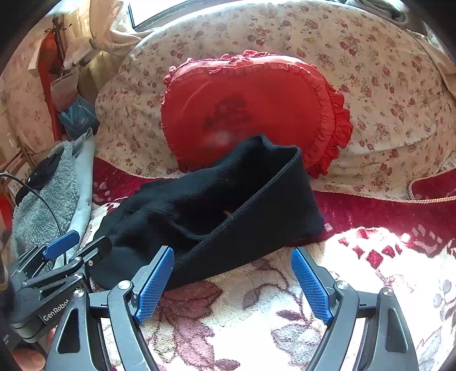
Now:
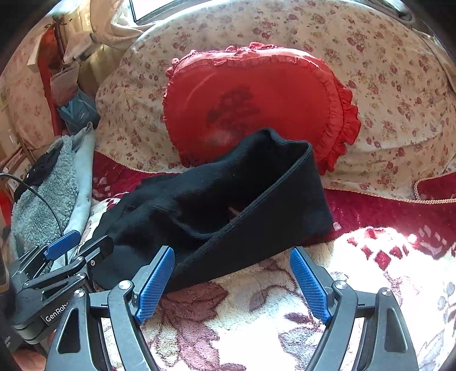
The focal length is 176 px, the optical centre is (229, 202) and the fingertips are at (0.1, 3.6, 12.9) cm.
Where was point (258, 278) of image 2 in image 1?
[251, 277]
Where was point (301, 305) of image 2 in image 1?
[293, 303]
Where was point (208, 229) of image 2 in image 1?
[205, 231]
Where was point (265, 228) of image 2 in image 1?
[256, 228]
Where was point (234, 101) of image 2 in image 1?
[228, 109]
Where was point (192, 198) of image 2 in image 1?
[189, 202]
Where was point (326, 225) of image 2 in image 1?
[317, 226]
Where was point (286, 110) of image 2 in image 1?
[278, 116]
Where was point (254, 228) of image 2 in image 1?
[245, 228]
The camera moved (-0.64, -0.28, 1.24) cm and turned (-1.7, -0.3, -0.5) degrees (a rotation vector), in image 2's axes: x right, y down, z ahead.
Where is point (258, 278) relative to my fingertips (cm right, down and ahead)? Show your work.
Same point in image 1: (251, 277)
Lens distortion: small
With the camera's turn undone = (251, 277) rotated by (1.7, 0.3, 0.5) degrees = (251, 271)
Parallax in x = 251 - 258 = -7 px, too small to triangulate
Estimated depth ~ 18.8 cm
Right of the camera ~ 3.4 cm
Down from the camera ~ 8.9 cm
Offset = (right, down, depth) - fingertips = (3.4, 8.9, 18.8) - (0.1, 3.6, 12.9) = (3.3, 5.3, 5.9) cm
Between the fingers? no
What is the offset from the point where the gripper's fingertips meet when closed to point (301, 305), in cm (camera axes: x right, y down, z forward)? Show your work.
Same point in image 1: (293, 303)
Lens distortion: too large to triangulate
Estimated depth ~ 15.5 cm
Right of the camera ~ 7.8 cm
Down from the camera ~ 11.2 cm
Offset = (right, down, depth) - fingertips = (7.8, 11.2, 15.5) - (0.1, 3.6, 12.9) = (7.7, 7.6, 2.6) cm
Between the fingers? no
